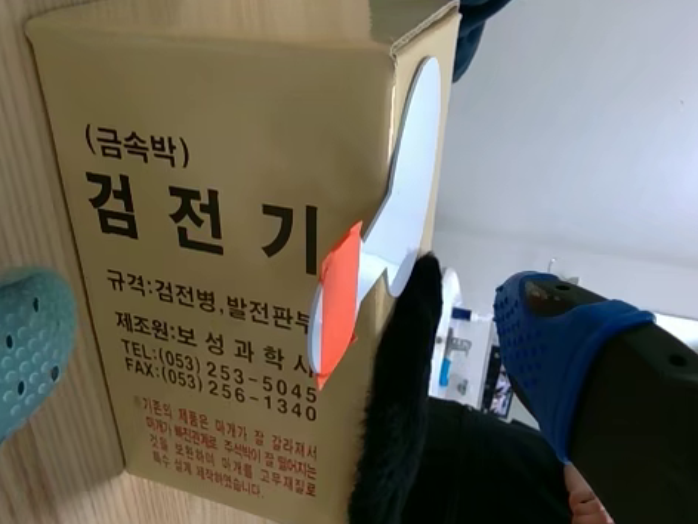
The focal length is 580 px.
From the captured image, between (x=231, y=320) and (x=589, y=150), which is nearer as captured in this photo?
(x=231, y=320)

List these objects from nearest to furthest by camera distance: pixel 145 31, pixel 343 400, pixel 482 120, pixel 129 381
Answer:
pixel 145 31 < pixel 343 400 < pixel 129 381 < pixel 482 120

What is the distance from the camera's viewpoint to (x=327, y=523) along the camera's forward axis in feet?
0.664

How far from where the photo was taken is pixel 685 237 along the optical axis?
2.061 meters

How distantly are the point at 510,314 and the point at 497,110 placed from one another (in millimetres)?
1626

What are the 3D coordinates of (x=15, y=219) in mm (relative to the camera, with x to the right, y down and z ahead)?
(-97, -12, 165)

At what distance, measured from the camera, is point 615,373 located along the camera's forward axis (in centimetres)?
8.6

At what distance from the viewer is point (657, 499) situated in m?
0.077

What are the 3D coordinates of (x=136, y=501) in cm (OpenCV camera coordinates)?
(-9.6, 10.9, 25.7)

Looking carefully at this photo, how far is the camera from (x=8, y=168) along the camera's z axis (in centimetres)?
15.9

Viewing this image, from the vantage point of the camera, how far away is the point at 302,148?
0.141m

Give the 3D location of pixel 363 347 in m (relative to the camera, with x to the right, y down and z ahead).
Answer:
(0.004, 0.024, 0.164)

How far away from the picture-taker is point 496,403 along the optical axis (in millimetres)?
2482

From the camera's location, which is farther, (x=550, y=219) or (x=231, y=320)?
(x=550, y=219)

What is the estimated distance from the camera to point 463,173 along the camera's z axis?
2.045m

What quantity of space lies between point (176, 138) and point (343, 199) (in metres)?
0.047

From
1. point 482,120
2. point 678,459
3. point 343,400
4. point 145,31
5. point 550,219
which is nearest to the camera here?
point 678,459

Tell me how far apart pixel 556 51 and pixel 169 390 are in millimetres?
1374

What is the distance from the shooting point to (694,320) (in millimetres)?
2252

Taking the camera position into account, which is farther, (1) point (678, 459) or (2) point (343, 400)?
(2) point (343, 400)

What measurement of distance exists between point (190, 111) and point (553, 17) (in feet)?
4.270

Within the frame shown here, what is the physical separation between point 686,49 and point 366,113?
138.6 cm

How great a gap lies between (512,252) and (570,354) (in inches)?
97.46
